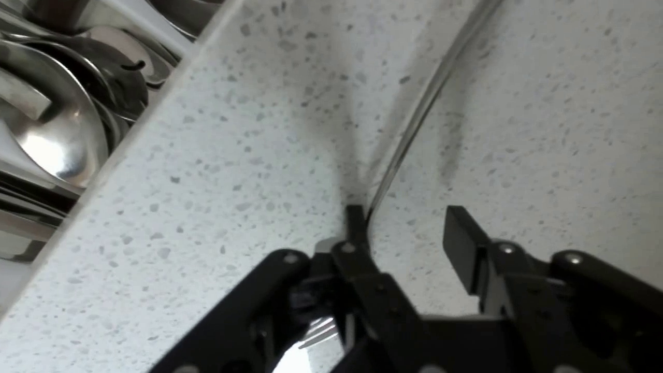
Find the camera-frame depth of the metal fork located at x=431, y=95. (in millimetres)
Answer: 145 mm.
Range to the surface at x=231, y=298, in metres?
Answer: 0.099 m.
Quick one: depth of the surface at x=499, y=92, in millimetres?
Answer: 153 mm.
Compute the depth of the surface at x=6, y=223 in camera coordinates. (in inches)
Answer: 11.1 in.
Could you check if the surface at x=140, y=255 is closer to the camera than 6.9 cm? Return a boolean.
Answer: False
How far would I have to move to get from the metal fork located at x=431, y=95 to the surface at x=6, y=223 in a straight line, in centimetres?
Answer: 31.7 cm.
